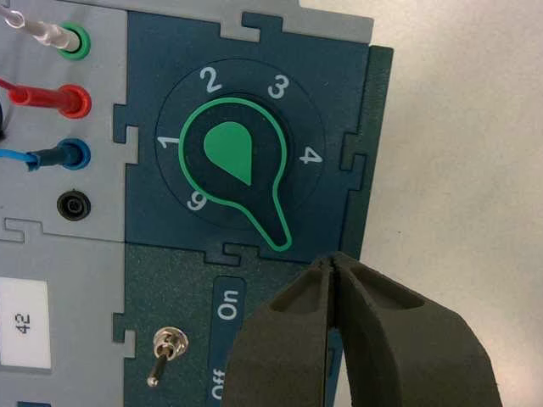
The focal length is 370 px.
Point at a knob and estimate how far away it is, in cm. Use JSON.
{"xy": [235, 164], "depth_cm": 14.1}
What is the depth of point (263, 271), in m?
0.175
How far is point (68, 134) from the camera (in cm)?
15.7
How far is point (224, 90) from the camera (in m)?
0.154
